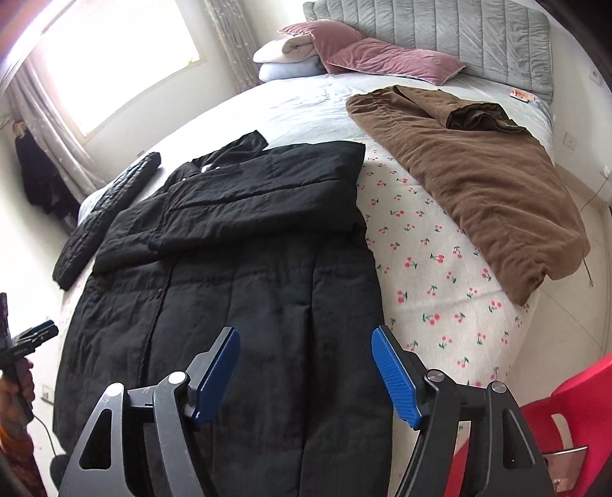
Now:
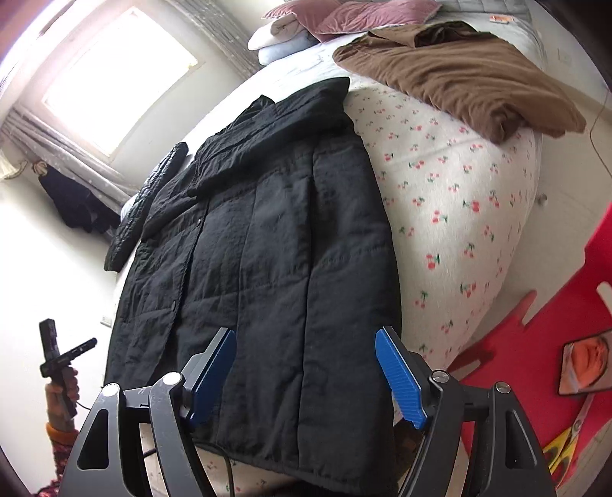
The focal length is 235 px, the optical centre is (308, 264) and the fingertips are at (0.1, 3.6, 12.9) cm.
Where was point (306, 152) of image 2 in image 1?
[305, 262]
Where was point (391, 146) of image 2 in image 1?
[407, 279]
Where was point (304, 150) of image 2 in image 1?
[303, 258]
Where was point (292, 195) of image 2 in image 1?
[283, 333]
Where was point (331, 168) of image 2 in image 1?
[337, 306]
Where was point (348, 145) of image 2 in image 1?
[359, 272]
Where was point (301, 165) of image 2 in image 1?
[297, 282]
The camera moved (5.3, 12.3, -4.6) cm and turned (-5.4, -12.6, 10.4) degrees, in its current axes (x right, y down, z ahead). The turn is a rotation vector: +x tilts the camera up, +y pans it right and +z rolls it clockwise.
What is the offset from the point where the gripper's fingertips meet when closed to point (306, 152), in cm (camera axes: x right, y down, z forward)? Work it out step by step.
Match in image 1: (305, 262)
Lens distortion: too large to triangulate
Depth ≈ 29.6 cm
Right of the camera ≈ -0.3 cm
Down from the camera ≈ -15.4 cm
Offset = (right, down, depth) - fingertips = (-0.3, -15.4, 29.6) - (0.1, 3.6, 12.9) = (-0.4, -19.0, 16.7) cm
Between the fingers? no
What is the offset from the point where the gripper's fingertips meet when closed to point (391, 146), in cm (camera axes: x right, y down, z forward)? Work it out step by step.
Match in image 1: (407, 279)
Lens distortion: too large to triangulate
Depth ≈ 26.3 cm
Right of the camera ≈ 10.8 cm
Down from the camera ≈ -15.4 cm
Offset = (right, down, depth) - fingertips = (10.8, -15.4, 26.3) - (0.1, 3.6, 12.9) = (10.7, -19.0, 13.4) cm
Between the fingers? no
